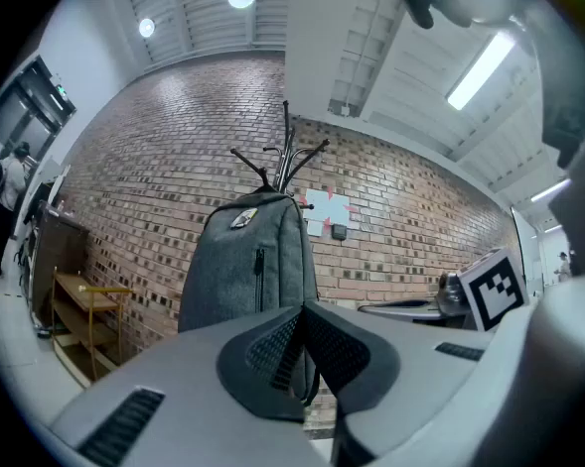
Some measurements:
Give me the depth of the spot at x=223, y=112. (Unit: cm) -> 120.1 cm.
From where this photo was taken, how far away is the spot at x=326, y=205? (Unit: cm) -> 95.3 cm.
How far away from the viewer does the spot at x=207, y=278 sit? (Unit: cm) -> 24.0 cm.
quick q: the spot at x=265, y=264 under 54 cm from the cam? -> Yes.
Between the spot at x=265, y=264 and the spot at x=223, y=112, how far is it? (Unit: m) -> 1.718 m.
